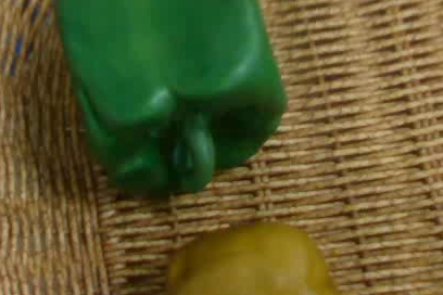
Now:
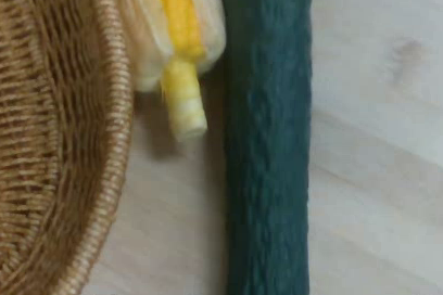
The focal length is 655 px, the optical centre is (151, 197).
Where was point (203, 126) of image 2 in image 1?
out of view
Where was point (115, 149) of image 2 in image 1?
out of view
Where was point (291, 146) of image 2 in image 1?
out of view
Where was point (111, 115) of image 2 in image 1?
out of view
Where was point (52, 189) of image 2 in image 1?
out of view
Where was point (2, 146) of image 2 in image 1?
out of view
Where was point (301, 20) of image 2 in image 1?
out of view
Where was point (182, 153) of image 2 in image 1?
out of view
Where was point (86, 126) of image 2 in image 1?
out of view
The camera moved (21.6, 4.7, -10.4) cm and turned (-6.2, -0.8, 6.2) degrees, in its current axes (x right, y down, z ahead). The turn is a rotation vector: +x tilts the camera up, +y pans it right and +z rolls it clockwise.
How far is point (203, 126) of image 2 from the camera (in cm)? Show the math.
In image 1: out of view, so can't triangulate
Depth by eye: about 28.7 cm
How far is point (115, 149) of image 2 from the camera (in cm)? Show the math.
In image 1: out of view, so can't triangulate
Depth by eye: about 24.2 cm
